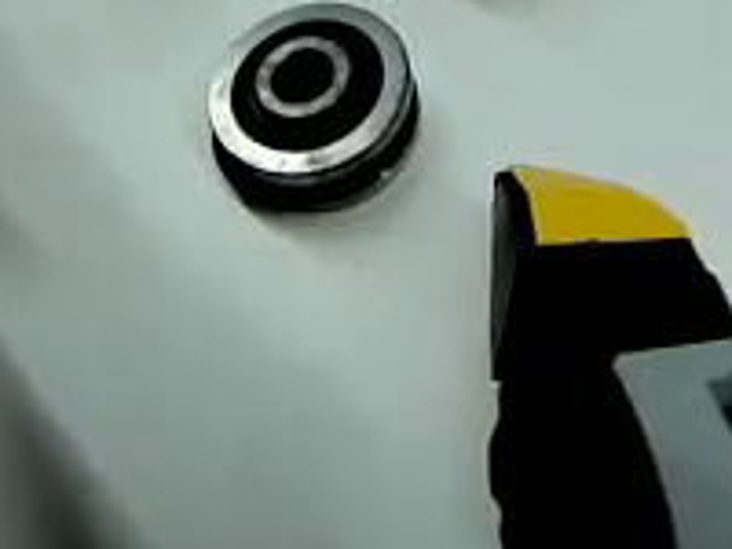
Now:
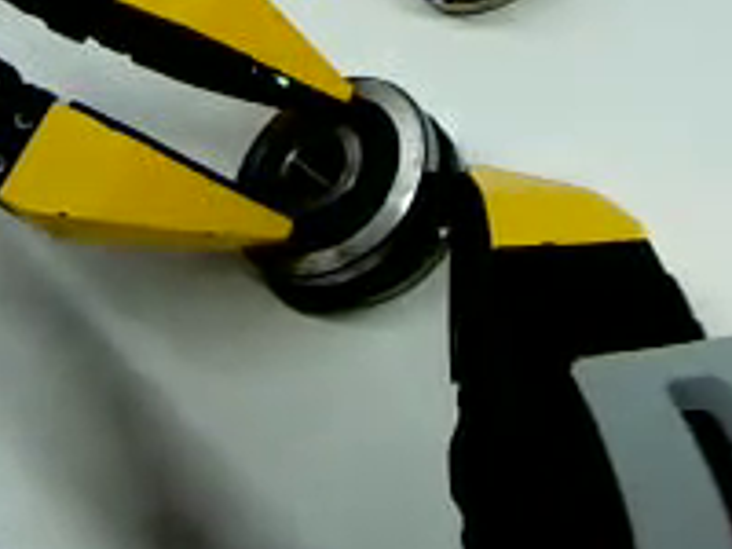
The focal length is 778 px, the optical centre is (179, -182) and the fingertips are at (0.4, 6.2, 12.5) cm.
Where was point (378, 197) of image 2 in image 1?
[353, 121]
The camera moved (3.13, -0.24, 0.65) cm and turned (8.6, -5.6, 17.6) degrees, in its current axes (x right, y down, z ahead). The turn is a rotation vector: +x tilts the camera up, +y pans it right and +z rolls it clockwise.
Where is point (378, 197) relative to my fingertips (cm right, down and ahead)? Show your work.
In image 1: (353, 121)
Lens distortion: significant, but it mostly cancels in the depth
With the camera's turn undone = (353, 121) rotated by (-8.6, 5.6, -17.6) degrees = (562, 188)
Disparity in x = 562 - 378 = 184 px
Pixels from centre = 562 - 179 = 383 px
Depth = (focal length · move right - pixels from centre · move ahead) / disparity = (778 · 3.13 - 383 · 0.65) / 184 = (2435.14 - 248.95) / 184 = 2186.19 / 184 = 11.9 cm
Right of the camera ≈ 3.4 cm
Down from the camera ≈ 6.5 cm
Offset = (right, down, depth) - fingertips = (3.4, 6.5, 11.9) - (0.4, 6.2, 12.5) = (3.0, 0.3, -0.6) cm
Between the fingers? maybe
